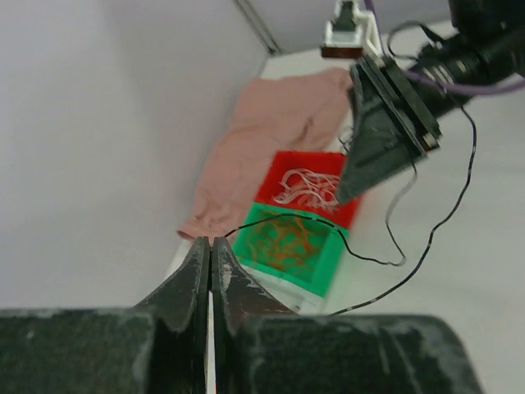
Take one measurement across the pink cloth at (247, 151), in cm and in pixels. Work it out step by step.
Actual size ≈ 45.5 cm
Edge pixels: (194, 200), (338, 68)
Apparent size = √((338 - 194)² + (200 - 68)²) = 195 px
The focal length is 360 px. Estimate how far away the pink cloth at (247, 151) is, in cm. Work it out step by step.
Depth = focal length · actual size / apparent size = 360 · 45.5 / 195 = 84.0 cm
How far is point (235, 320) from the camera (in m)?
0.066
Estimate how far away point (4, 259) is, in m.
0.644
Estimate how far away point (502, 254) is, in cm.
47.2
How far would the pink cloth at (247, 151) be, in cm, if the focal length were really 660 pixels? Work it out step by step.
Depth = focal length · actual size / apparent size = 660 · 45.5 / 195 = 154.0 cm
